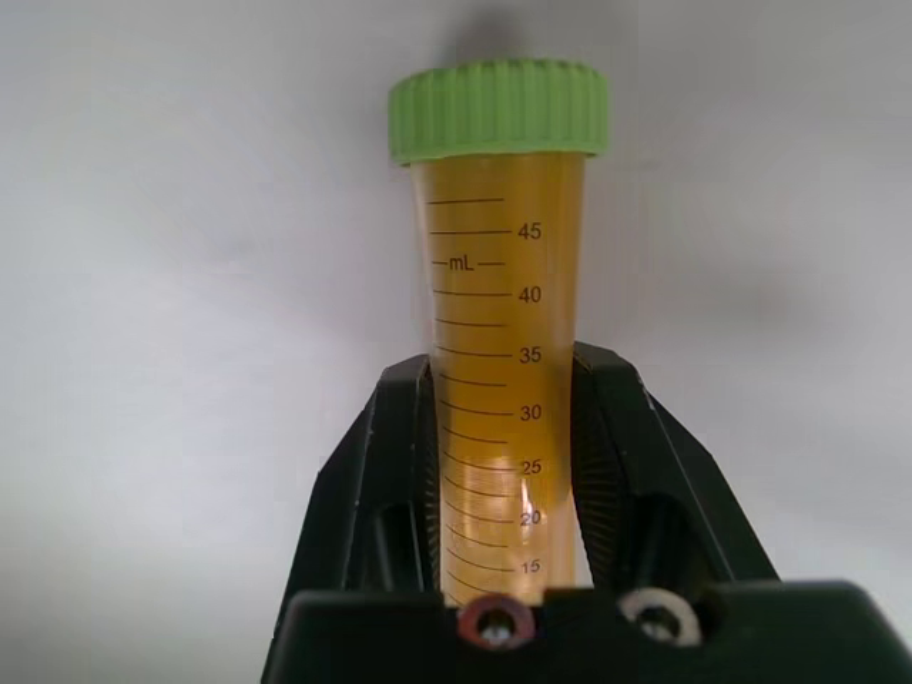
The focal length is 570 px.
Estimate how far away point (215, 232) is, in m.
0.118
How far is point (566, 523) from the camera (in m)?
0.097
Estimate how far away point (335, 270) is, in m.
0.115
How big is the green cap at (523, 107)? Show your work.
True size ≈ 3.0 cm
Edge pixels: (389, 115), (607, 103)
Apparent size = sqrt((607 - 389)^2 + (115 - 103)^2) = 218 px
